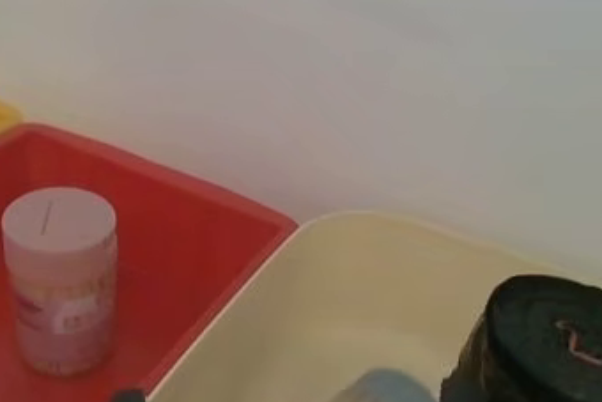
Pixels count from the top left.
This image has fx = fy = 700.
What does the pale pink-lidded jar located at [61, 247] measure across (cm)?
Approx. 4.3 centimeters
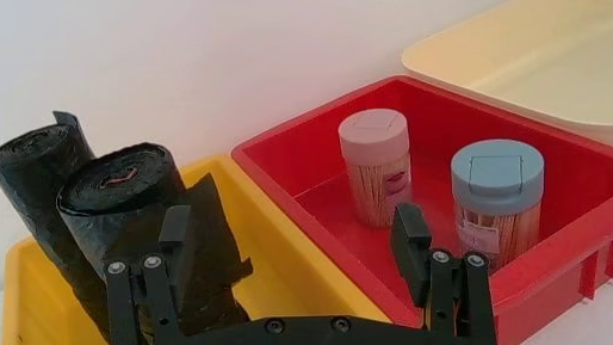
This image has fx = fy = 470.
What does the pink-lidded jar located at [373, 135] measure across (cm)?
Approx. 4.8 centimeters
